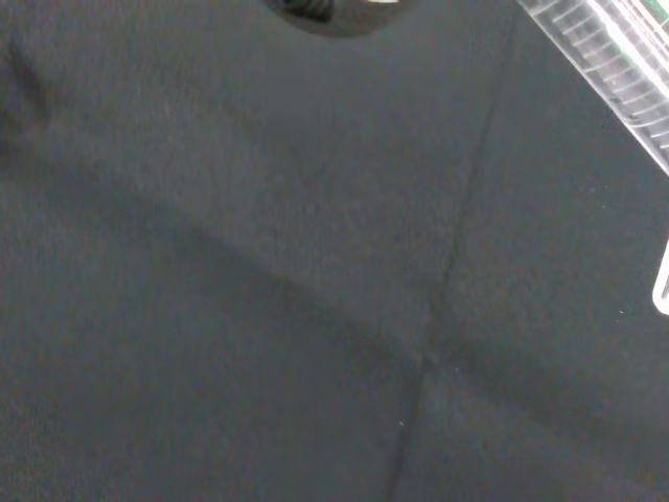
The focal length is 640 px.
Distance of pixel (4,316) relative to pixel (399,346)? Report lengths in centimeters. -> Approximately 16.3 centimeters
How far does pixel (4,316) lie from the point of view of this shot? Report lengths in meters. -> Approximately 0.225 meters
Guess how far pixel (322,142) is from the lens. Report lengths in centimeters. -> Approximately 32.7 centimeters
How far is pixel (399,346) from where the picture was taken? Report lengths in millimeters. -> Approximately 296 millimeters
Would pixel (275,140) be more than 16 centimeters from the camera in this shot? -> Yes
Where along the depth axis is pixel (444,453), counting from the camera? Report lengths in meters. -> Approximately 0.283 meters
